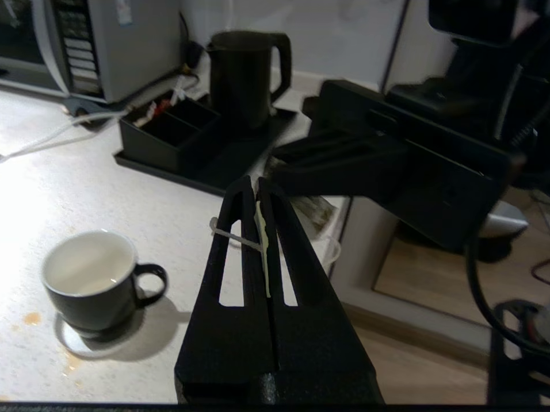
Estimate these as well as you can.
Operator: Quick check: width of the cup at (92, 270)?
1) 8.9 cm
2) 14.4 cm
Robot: 1) 8.9 cm
